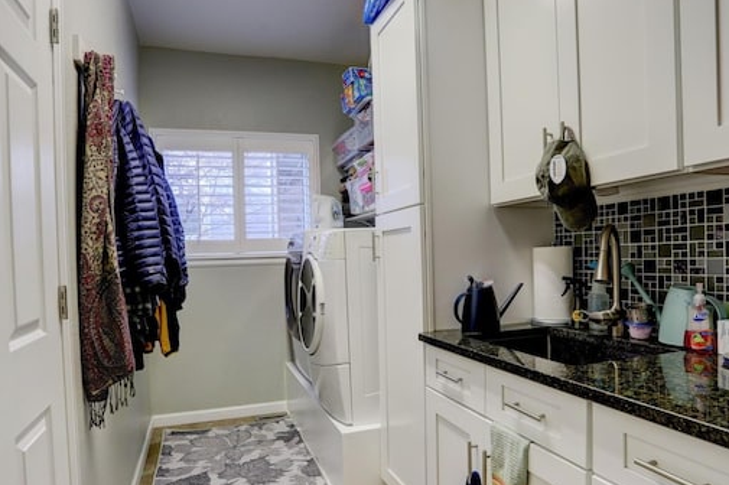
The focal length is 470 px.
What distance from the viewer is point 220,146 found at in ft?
11.6

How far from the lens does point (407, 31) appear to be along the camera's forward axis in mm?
1891

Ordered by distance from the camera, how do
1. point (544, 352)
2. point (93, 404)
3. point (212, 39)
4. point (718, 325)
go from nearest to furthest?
1. point (718, 325)
2. point (93, 404)
3. point (544, 352)
4. point (212, 39)

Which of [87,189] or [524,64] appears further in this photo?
[524,64]

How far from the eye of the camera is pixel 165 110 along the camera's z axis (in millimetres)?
3399

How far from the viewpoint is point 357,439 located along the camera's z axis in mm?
2157

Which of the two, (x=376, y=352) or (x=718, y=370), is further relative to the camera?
(x=376, y=352)

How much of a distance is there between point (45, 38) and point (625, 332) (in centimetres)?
195

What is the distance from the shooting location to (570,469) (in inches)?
43.2

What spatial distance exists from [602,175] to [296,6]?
88.1 inches

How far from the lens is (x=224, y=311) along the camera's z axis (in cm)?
344

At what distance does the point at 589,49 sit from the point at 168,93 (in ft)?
9.60

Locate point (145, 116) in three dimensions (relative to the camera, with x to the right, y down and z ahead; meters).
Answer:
(-1.58, -0.90, 3.34)

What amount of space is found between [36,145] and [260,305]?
8.19 feet

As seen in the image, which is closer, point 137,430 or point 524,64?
point 524,64

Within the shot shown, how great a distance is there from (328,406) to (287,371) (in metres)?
1.15

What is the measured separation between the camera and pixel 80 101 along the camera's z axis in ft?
4.97

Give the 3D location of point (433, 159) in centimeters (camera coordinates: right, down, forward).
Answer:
(26, -31, 181)

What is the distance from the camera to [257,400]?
137 inches

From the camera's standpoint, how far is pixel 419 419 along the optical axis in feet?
5.98

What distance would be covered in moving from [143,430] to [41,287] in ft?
6.48

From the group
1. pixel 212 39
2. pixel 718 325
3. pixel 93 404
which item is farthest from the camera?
pixel 212 39

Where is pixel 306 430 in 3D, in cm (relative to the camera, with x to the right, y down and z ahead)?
(-36, 118, 286)
